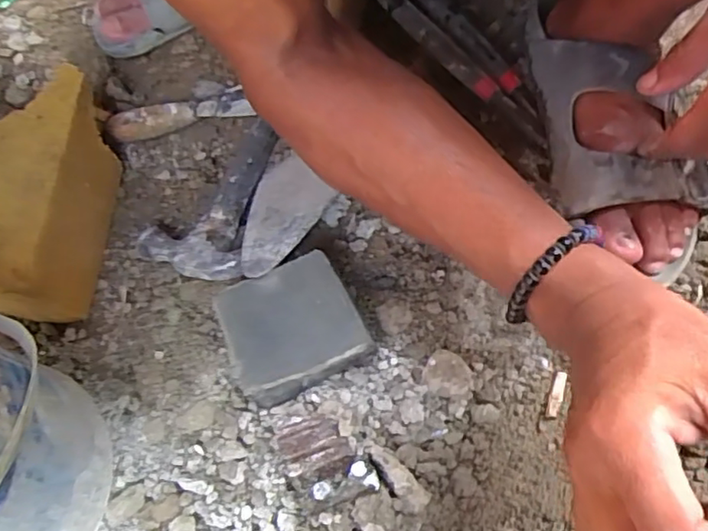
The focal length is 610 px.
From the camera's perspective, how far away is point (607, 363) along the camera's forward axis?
239mm

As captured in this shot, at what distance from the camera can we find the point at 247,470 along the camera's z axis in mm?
394

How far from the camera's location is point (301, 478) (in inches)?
14.82

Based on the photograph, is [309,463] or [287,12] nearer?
[287,12]

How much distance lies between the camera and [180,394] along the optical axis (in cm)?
42.4

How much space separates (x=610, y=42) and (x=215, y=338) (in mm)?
329

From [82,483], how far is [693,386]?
1.143 ft

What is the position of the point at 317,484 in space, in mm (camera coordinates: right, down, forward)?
(-22, 133, 368)

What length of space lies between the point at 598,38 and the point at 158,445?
1.316ft

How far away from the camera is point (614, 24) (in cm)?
39.6

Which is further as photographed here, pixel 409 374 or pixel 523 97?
pixel 523 97

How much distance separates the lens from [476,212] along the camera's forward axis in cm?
30.8

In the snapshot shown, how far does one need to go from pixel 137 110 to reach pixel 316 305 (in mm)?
252

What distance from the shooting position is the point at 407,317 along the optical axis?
0.419 m

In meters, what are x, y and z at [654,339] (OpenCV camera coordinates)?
(0.116, 0.029, 0.236)

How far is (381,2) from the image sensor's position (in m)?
0.475

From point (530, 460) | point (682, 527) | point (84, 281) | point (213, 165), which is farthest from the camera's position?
point (213, 165)

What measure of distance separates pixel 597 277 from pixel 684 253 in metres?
0.161

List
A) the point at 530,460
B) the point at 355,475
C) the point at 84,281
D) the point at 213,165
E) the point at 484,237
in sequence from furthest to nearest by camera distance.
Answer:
the point at 213,165 > the point at 84,281 > the point at 530,460 > the point at 355,475 > the point at 484,237

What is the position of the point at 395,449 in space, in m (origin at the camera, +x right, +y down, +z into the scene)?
(0.027, 0.119, 0.393)

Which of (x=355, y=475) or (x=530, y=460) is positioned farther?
(x=530, y=460)

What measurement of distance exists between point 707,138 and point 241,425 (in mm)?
327

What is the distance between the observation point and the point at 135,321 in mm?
452
